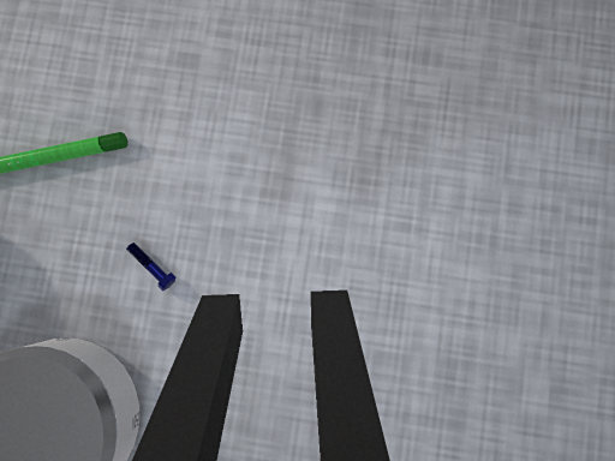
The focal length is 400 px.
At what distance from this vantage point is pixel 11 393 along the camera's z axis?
191 mm

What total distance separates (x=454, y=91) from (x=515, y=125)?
0.041 meters

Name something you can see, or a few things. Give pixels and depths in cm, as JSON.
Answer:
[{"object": "bolt", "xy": [151, 267], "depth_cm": 22.4}, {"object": "pen", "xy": [63, 151], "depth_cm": 23.0}, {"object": "can", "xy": [66, 403], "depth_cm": 19.0}]

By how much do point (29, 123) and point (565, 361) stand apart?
34.0 cm

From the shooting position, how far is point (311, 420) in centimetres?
22.1

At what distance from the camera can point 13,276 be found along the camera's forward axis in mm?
232

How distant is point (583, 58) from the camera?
0.789ft

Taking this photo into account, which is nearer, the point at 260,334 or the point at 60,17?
the point at 260,334

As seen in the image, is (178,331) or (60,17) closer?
(178,331)

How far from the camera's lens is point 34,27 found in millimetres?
248

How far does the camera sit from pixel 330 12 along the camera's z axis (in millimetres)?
246

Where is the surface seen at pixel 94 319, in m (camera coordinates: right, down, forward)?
(-0.122, 0.051, 0.229)

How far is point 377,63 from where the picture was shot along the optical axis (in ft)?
0.795

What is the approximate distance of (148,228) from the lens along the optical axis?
0.768ft

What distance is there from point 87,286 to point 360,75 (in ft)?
0.666

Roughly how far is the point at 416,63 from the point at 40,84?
228 millimetres

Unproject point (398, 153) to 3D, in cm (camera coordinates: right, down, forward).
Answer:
(5.3, -4.6, 23.6)
